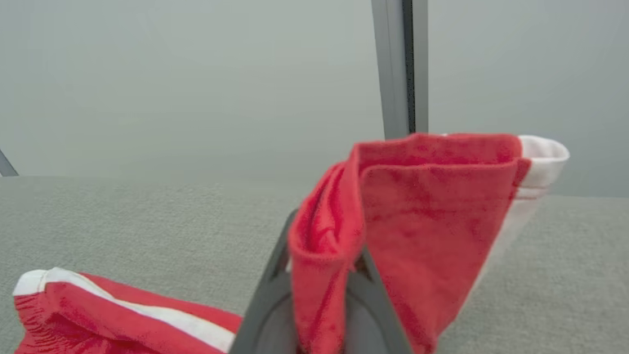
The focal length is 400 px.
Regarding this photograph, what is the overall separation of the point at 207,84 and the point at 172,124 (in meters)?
0.132

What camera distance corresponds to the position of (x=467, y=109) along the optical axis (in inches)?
21.43

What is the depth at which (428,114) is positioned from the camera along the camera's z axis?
22.35 inches

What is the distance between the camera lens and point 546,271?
0.232 meters

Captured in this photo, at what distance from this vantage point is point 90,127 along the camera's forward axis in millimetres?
836

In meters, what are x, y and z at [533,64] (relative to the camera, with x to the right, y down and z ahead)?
(0.267, -0.138, 0.483)

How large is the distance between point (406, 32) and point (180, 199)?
35.6 cm

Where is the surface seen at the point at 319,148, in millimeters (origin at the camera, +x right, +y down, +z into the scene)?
(9, -49, 664)

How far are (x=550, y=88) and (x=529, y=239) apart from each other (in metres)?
0.314

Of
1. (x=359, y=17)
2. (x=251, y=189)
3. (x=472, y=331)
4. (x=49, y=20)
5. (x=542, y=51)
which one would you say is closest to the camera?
(x=472, y=331)

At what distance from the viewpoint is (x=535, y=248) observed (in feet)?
0.824

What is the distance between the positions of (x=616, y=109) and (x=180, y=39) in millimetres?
613

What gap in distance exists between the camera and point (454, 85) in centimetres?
53.3

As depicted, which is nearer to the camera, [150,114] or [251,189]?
[251,189]

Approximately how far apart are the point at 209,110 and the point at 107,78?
210 millimetres

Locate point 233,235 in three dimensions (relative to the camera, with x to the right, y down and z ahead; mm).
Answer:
(-63, 45, 313)

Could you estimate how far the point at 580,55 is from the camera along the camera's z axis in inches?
18.03

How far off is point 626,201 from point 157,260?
363 mm

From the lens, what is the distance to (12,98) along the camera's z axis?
34.38 inches

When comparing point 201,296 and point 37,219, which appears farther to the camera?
point 37,219

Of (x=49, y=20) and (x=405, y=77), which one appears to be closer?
(x=405, y=77)

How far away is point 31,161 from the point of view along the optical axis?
99.1cm

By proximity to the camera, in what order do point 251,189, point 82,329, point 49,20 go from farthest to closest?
point 49,20
point 251,189
point 82,329
